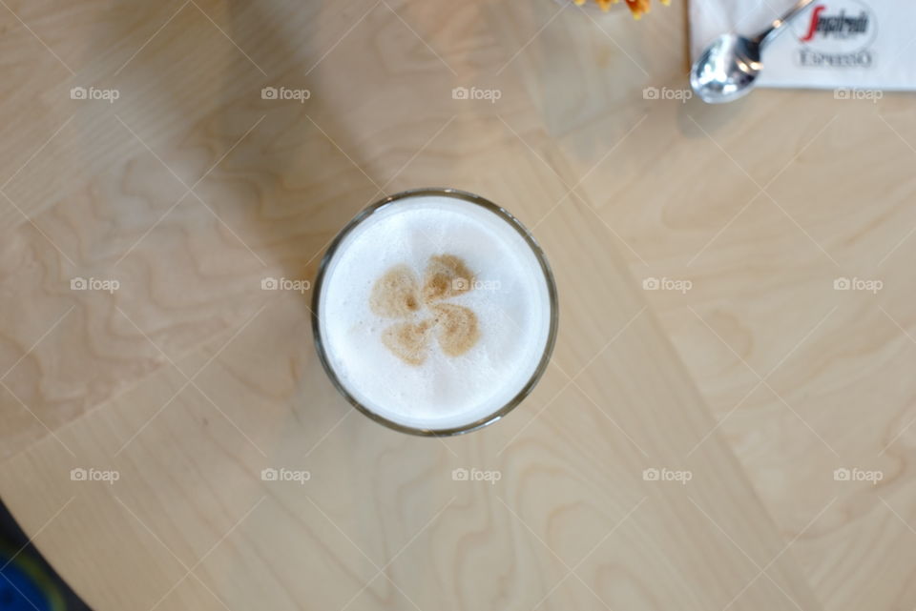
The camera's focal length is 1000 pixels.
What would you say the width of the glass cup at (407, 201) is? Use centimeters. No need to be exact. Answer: 9 centimeters
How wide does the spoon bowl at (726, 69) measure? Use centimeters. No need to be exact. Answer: 3 centimeters
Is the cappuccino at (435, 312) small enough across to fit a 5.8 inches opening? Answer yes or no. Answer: yes
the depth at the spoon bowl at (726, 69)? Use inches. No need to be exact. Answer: 15 inches
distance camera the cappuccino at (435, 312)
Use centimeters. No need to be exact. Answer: 36 centimeters
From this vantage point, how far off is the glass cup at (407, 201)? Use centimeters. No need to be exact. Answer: 37 centimeters
